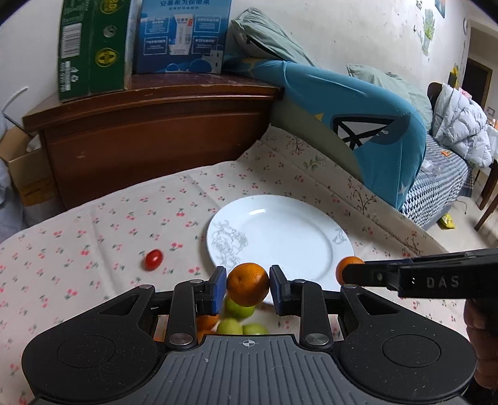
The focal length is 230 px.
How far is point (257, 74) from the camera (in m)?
0.49
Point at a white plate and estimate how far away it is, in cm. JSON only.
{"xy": [267, 231], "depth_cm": 33.7}
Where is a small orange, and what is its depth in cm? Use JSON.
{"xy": [339, 276], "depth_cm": 19.1}
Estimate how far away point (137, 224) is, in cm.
30.7
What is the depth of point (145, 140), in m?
0.37
